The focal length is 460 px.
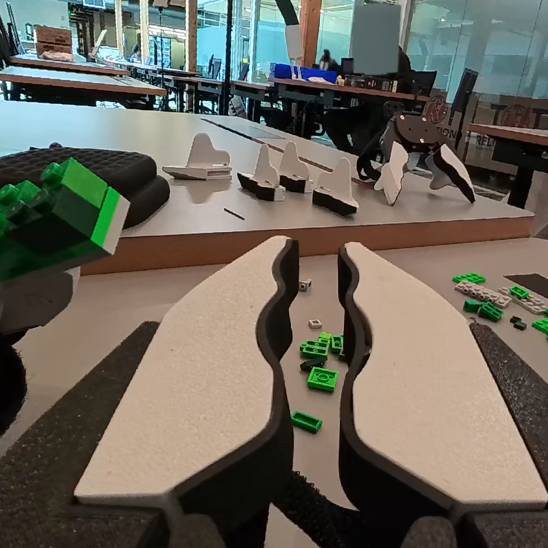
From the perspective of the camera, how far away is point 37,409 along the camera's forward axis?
240 millimetres

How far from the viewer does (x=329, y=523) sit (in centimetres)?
18.1

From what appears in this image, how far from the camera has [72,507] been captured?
0.210 ft

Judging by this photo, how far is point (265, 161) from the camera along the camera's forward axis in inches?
22.02

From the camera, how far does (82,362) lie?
0.278 m

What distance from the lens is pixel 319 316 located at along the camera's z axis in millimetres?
350

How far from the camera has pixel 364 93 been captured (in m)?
3.006

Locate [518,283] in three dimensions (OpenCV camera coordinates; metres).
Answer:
(0.251, 0.009, 0.444)

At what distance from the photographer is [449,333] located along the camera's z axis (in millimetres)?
88

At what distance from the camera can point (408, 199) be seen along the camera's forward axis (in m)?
0.624

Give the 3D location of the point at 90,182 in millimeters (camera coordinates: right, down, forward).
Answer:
(-40, -21, 109)
